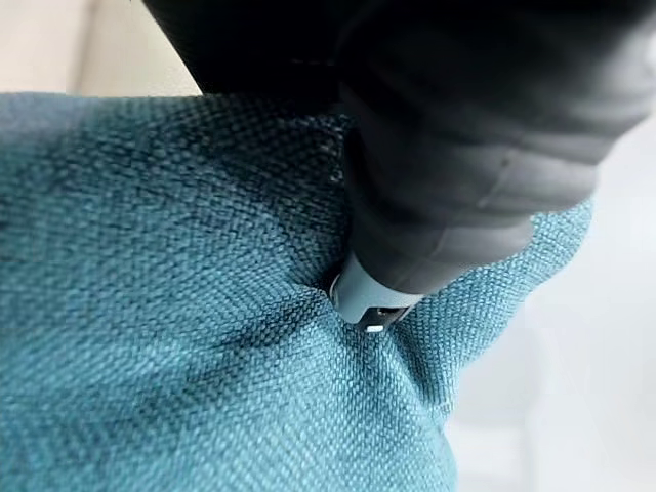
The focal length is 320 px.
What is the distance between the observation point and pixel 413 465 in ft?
0.331

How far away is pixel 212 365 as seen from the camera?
0.088m

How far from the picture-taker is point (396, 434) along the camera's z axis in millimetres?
100

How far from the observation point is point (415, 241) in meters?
0.067

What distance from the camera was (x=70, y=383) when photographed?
0.258 ft

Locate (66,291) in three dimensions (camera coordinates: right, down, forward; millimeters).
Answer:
(-63, 6, 75)

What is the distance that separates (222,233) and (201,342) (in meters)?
0.031

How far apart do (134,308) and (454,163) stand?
0.271ft

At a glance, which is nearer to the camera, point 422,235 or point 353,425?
point 422,235

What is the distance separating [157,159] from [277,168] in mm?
29

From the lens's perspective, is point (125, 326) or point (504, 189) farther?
point (125, 326)

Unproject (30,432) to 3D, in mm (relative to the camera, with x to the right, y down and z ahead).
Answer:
(-70, 39, 73)

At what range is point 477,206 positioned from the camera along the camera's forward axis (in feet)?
0.186

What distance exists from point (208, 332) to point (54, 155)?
0.055 m

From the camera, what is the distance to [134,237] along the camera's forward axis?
0.077 m

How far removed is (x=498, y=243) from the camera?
0.065 metres

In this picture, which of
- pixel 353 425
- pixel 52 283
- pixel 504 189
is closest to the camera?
pixel 504 189
